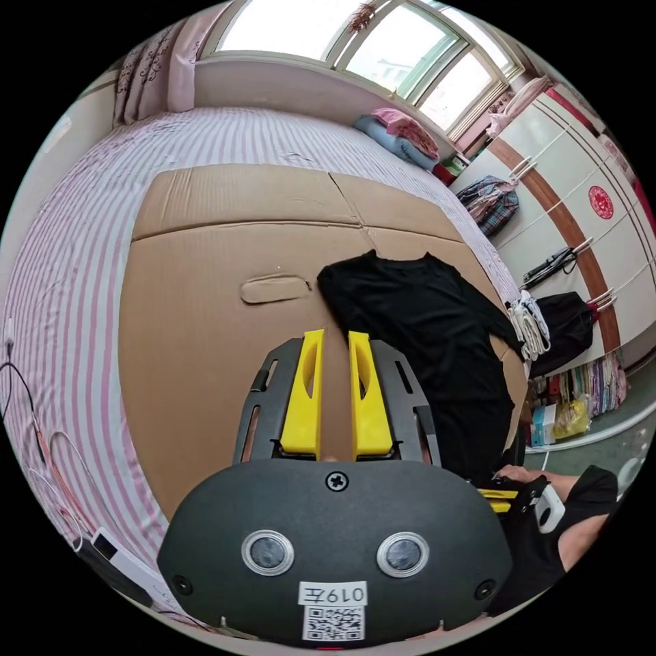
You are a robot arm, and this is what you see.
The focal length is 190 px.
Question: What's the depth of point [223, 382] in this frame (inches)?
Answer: Close to 9.8 inches.

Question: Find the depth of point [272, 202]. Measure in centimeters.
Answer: Depth: 41.1 centimeters.

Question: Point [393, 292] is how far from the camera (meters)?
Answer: 0.447 meters from the camera.

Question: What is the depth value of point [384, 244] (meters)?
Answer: 0.523 meters, roughly.

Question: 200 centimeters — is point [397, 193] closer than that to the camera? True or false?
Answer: True.

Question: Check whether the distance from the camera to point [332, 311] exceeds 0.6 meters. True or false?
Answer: False.

